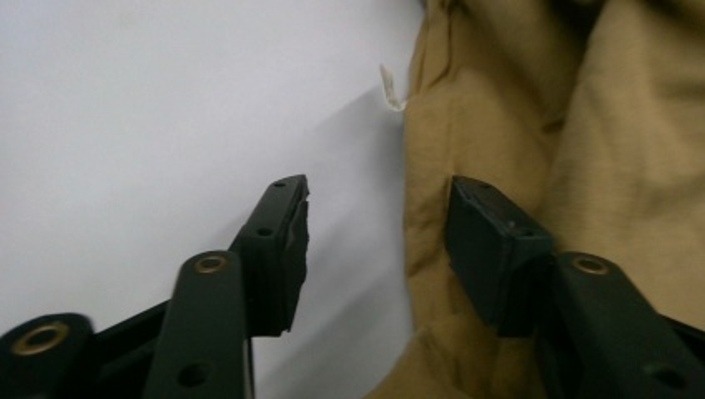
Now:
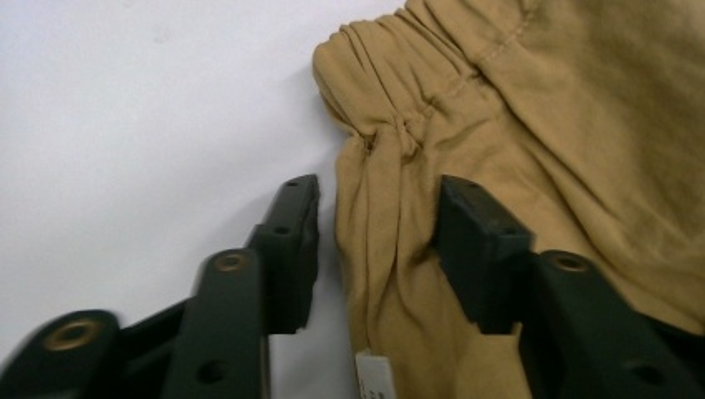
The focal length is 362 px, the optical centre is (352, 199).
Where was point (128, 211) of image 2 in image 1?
[93, 159]
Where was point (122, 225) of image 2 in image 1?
[87, 170]
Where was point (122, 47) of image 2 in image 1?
[89, 30]
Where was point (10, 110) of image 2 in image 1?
out of view
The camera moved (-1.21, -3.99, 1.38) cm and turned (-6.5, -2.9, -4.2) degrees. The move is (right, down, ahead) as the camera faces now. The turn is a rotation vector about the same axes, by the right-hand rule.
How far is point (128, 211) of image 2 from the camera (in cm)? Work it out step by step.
Match in image 1: (93, 159)
Lens distortion: small
Corrected for the turn = (93, 159) rotated by (6.5, 2.9, 4.2) degrees = (120, 101)
Shift in y = 101 - 211 = -110 px
Pixels from centre = 101 - 199 = -98 px
Depth = (focal length * move down - pixels from centre * move ahead) / shift = (362 * (-3.99) - (-98) * 1.38) / (-110) = (-1444.38 - (-135.24)) / (-110) = -1309.14 / (-110) = 11.9 cm
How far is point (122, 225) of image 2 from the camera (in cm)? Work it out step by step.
Match in image 1: (87, 170)
Lens distortion: small
Corrected for the turn = (87, 170) rotated by (6.5, 2.9, 4.2) degrees = (114, 111)
Shift in y = 111 - 225 = -114 px
Pixels from centre = 111 - 199 = -88 px
Depth = (focal length * move down - pixels from centre * move ahead) / shift = (362 * (-3.99) - (-88) * 1.38) / (-114) = (-1444.38 - (-121.44)) / (-114) = -1322.94 / (-114) = 11.6 cm
